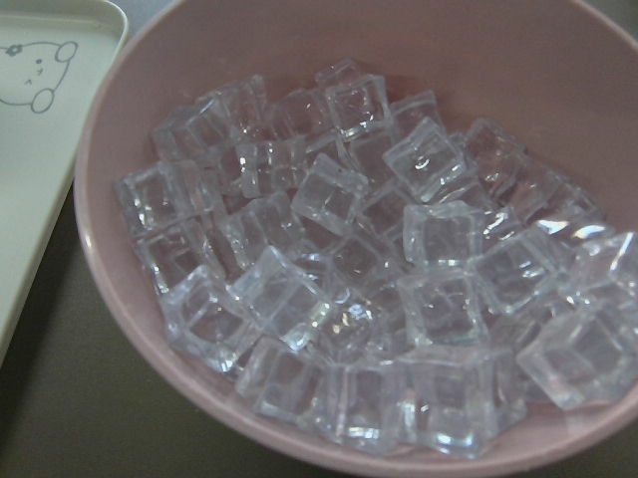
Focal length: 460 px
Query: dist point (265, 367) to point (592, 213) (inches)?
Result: The distance is about 6 inches.
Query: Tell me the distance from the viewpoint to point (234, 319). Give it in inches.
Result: About 6 inches from the camera.
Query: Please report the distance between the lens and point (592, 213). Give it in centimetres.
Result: Point (592, 213) sits about 18 centimetres away.
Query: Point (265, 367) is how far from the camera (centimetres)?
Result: 14 centimetres from the camera.
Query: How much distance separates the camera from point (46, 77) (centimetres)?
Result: 28 centimetres, roughly.
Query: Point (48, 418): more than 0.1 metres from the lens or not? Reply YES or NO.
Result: YES
